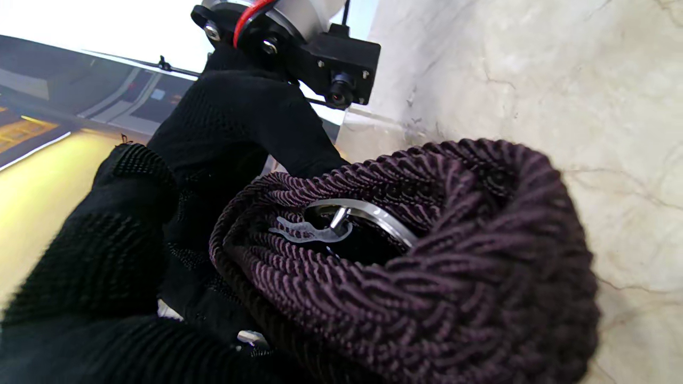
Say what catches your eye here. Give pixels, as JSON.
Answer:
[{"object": "coiled braided belt", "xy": [427, 256]}]

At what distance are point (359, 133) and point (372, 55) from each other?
475 mm

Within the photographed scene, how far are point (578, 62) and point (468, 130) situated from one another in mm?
96

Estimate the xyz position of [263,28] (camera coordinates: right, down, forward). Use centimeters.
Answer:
(-3.9, -9.8, 16.3)

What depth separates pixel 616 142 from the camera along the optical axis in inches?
5.59

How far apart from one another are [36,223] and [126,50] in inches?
28.93

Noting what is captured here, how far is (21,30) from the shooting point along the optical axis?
2.866 feet

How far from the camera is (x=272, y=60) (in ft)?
0.587

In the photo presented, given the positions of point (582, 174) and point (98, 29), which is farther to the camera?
point (98, 29)

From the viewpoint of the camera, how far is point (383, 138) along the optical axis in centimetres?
47.9

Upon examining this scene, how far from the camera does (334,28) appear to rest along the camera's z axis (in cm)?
18.3

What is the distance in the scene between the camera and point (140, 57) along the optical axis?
3.099ft

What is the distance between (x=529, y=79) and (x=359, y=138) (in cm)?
43.9

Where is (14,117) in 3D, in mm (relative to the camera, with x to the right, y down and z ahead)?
(-696, -185, 622)

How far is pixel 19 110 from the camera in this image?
64.4 centimetres

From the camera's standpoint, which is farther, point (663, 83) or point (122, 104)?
point (122, 104)

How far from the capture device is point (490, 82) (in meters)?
0.243

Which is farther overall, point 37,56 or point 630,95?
point 37,56
